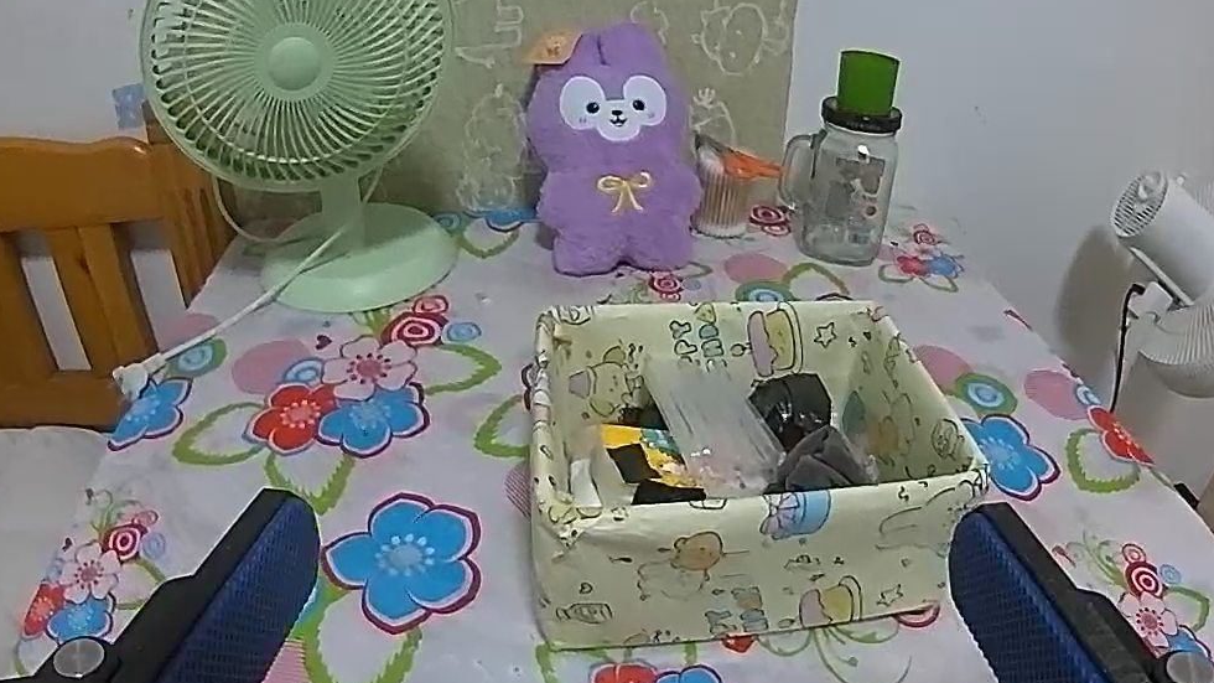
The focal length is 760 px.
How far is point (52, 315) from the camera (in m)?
0.706
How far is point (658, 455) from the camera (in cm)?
35.1
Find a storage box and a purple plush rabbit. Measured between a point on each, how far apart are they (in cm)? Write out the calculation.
Storage box: at (782, 562), depth ≈ 29.8 cm
Purple plush rabbit: at (610, 114), depth ≈ 62.6 cm
Difference across the image ≈ 26.7 cm
Depth difference = 62.6 - 29.8 = 32.8 cm
Total distance = sqrt(difference across the image^2 + depth difference^2) = sqrt(26.7^2 + 32.8^2) = 42.3 cm
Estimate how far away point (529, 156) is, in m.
0.734
